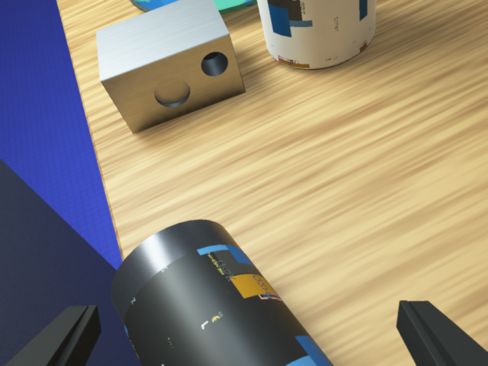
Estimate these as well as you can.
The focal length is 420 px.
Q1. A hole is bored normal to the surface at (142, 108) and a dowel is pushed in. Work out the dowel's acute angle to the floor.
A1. 0 degrees

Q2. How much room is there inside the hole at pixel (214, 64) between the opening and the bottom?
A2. 1.9 centimeters

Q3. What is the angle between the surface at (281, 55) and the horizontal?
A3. 90 degrees

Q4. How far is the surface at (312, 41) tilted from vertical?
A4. 0 degrees

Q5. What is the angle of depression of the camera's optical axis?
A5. 50 degrees

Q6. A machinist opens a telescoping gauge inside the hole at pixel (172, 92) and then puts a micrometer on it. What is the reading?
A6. 2.2 centimeters

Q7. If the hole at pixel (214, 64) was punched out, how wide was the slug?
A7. 1.7 centimeters

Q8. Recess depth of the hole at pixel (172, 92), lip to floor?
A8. 0.4 centimeters

